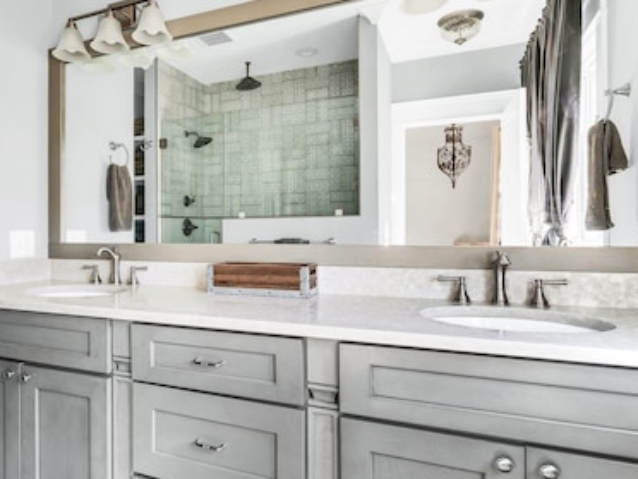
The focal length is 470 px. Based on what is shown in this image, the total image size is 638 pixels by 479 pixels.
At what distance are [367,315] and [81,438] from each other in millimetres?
1024

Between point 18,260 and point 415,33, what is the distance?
6.58 feet

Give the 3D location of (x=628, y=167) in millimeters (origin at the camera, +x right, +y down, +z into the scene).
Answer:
(959, -233, 1709)

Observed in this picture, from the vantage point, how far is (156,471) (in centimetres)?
141

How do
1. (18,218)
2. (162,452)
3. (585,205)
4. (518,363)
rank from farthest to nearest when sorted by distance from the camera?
(18,218), (585,205), (162,452), (518,363)

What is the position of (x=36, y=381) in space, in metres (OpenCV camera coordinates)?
(-0.99, 0.50, 1.53)

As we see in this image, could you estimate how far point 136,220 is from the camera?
218 cm

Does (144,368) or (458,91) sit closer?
(144,368)

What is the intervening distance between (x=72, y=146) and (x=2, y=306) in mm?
1014

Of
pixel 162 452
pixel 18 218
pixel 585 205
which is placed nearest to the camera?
pixel 162 452

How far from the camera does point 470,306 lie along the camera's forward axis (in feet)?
5.53

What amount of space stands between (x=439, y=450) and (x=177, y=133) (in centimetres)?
166

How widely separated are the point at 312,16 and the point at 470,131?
774mm

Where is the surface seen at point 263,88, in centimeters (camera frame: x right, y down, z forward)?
(-25, -64, 199)

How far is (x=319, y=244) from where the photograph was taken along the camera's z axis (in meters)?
1.94

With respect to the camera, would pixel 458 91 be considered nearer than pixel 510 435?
No

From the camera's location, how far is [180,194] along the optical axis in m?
2.12

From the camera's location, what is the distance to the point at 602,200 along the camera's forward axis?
1721 millimetres

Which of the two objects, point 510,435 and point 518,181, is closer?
point 510,435

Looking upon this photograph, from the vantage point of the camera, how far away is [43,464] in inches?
60.0

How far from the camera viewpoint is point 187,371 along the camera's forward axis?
4.52 feet

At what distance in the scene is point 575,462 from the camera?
44.8 inches

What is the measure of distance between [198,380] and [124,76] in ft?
5.28
